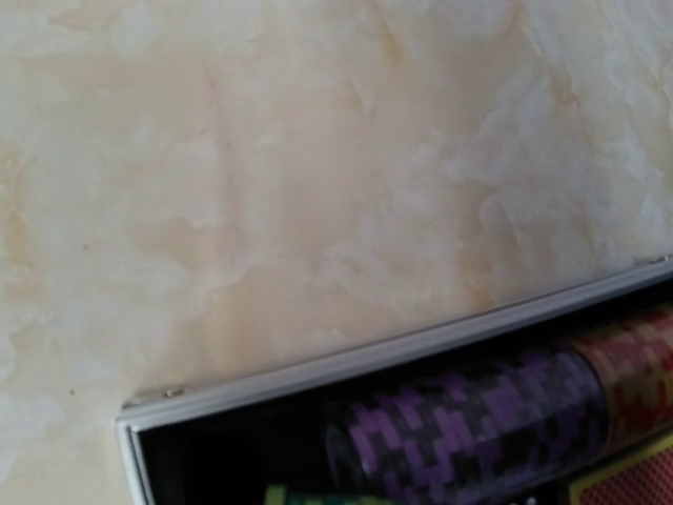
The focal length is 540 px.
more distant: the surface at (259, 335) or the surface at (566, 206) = surface at (566, 206)
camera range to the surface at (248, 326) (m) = 0.15
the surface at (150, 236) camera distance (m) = 0.15
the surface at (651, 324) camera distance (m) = 0.15
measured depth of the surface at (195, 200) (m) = 0.15
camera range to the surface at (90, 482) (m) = 0.14
